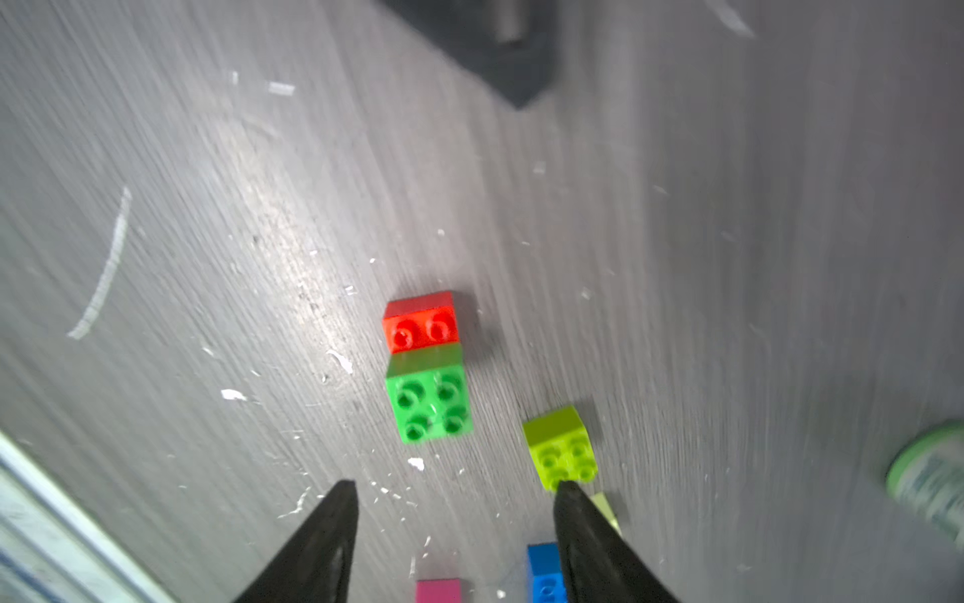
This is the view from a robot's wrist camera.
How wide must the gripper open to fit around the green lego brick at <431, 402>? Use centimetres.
Roughly 3.1 centimeters.

